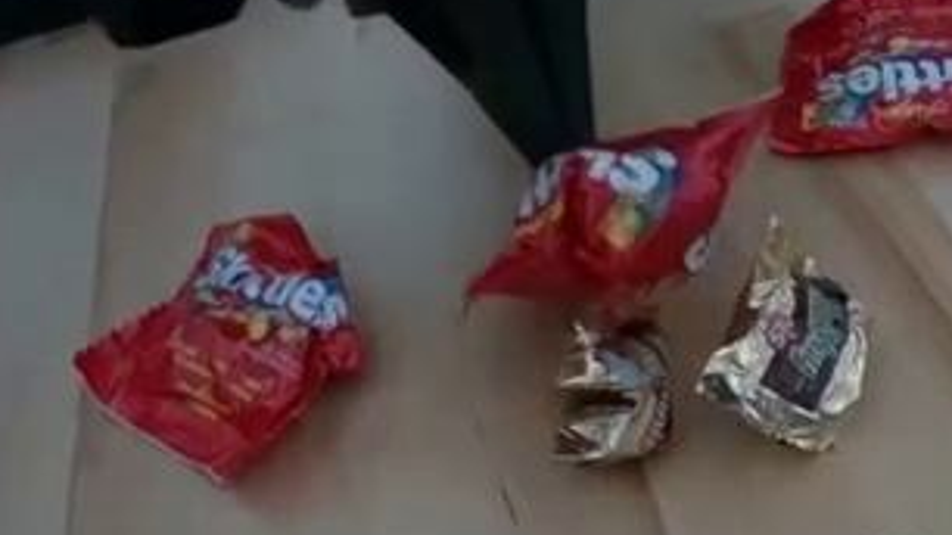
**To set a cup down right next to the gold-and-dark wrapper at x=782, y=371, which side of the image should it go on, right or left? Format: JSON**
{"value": "right"}

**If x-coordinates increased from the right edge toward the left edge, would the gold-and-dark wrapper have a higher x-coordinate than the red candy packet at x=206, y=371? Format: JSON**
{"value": "no"}

